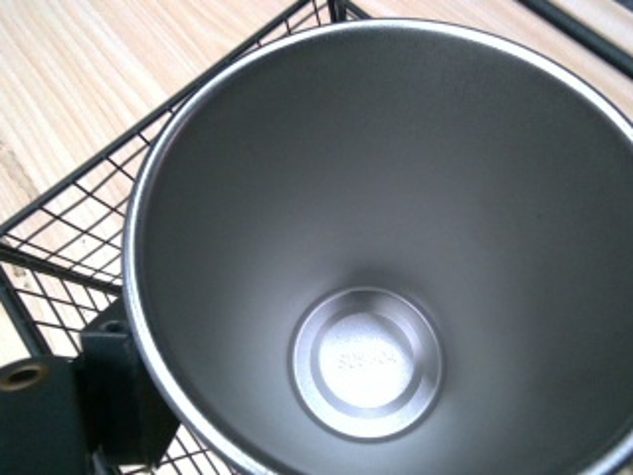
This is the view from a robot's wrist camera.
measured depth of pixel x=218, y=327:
8.7 cm.
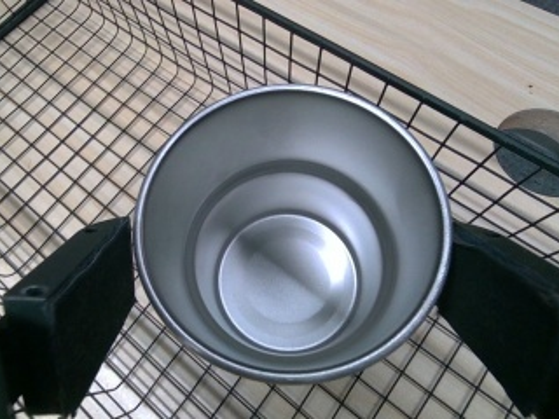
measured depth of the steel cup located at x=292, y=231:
12.4 cm.
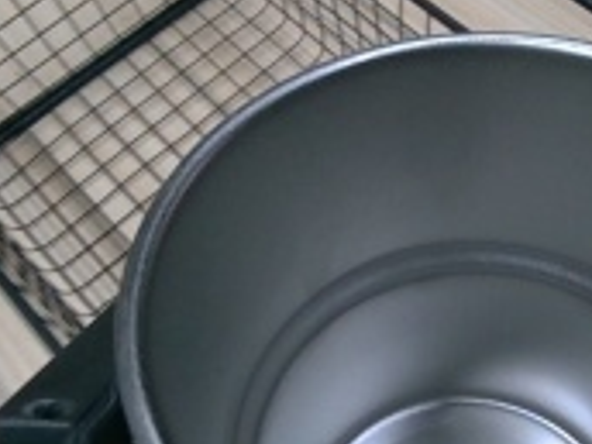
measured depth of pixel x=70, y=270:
30.3 cm.
